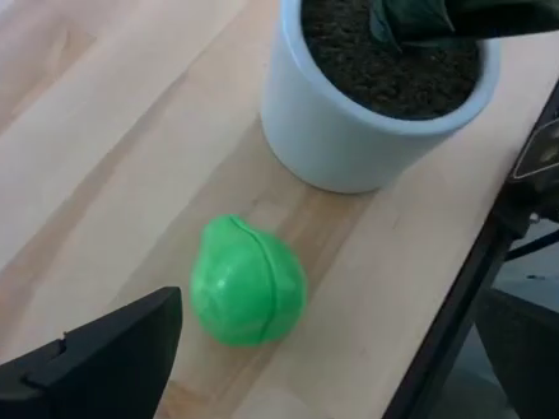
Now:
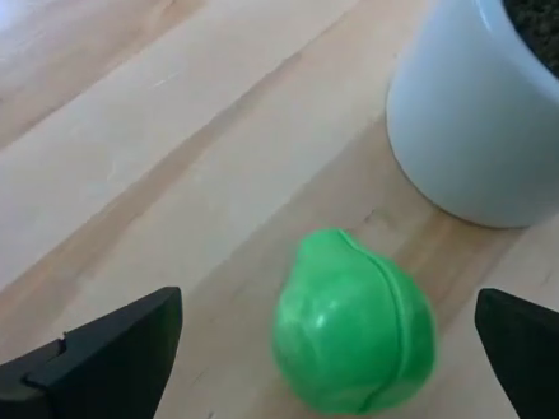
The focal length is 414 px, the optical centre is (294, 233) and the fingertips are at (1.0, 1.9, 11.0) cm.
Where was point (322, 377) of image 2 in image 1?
[227, 322]
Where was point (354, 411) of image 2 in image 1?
[256, 341]
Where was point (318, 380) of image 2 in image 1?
[225, 324]
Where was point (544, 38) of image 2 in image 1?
[342, 66]
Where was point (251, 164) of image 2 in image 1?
[158, 172]
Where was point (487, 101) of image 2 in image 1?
[314, 115]
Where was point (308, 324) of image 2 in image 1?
[212, 287]
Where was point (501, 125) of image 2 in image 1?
[326, 130]
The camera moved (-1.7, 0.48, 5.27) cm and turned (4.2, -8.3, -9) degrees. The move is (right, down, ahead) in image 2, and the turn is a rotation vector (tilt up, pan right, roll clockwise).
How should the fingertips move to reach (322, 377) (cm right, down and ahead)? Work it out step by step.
Match in image 1: (227, 322)
Lens distortion: small
Corrected for the turn = (227, 322) rotated by (-4.2, 8.3, 9) degrees = (271, 346)
Parallax in x = 271 - 322 = -51 px
Pixels from centre = 271 - 294 = -23 px
Depth = (focal length * move right - pixels from centre * move ahead) / parallax = (414 * (-1.7) - (-23) * 5.27) / (-51) = (-703.8 - (-121.21)) / (-51) = -582.59 / (-51) = 11.4 cm
Right of the camera = (x - centre x) * depth / focal length = (322 - 294) * 11.4 / 414 = 0.8 cm
Down from the camera = (y - centre y) * depth / focal length = (377 - 233) * 11.4 / 414 = 4.0 cm
Offset = (right, down, depth) - fingertips = (0.8, 4.0, 11.4) - (1.0, 1.9, 11.0) = (-0.2, 2.1, 0.4) cm
Would closing now pinch that exact spot? no
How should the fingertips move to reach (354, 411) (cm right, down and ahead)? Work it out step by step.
Match in image 1: (256, 341)
Lens distortion: small
Corrected for the turn = (256, 341) rotated by (-4.2, 8.3, 9) degrees = (297, 371)
Parallax in x = 297 - 354 = -57 px
Pixels from centre = 297 - 294 = 3 px
Depth = (focal length * move right - pixels from centre * move ahead) / parallax = (414 * (-1.7) - 3 * 5.27) / (-57) = (-703.8 - 15.81) / (-57) = -719.61 / (-57) = 12.6 cm
Right of the camera = (x - centre x) * depth / focal length = (354 - 294) * 12.6 / 414 = 1.8 cm
Down from the camera = (y - centre y) * depth / focal length = (411 - 233) * 12.6 / 414 = 5.4 cm
Offset = (right, down, depth) - fingertips = (1.8, 5.4, 12.6) - (1.0, 1.9, 11.0) = (0.8, 3.5, 1.6) cm
Would closing now pinch that exact spot? no
